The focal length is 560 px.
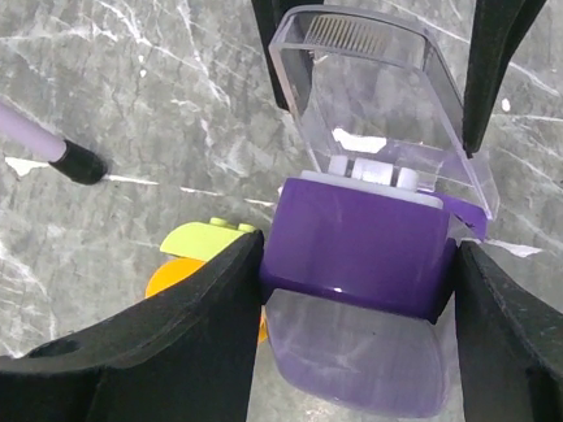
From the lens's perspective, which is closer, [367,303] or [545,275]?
[367,303]

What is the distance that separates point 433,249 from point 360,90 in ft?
0.139

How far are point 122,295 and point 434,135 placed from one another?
25.2cm

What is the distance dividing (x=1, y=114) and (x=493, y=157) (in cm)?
26.3

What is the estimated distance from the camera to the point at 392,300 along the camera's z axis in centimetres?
11.5

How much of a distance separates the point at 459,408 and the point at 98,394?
0.264 m

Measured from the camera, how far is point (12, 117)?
31.5cm

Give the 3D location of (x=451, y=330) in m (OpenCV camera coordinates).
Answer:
(0.042, 0.030, 0.135)

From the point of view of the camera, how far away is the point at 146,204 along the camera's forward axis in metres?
0.351

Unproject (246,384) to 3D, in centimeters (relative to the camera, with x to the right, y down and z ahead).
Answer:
(-0.7, 3.8, 12.8)

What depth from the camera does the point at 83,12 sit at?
0.392 meters

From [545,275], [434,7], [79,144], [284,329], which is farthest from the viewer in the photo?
[79,144]

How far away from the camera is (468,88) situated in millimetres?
137

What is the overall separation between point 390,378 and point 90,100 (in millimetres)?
300

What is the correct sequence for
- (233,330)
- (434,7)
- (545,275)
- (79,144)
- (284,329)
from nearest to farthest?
(233,330) < (284,329) < (545,275) < (434,7) < (79,144)

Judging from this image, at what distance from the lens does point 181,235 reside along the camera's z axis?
0.307 metres

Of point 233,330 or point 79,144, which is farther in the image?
point 79,144

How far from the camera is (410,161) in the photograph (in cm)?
12.7

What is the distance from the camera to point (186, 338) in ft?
0.288

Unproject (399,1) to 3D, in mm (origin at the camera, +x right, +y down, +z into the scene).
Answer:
(76, -134, 347)

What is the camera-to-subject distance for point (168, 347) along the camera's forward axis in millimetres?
82

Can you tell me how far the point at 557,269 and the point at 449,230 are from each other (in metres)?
0.209
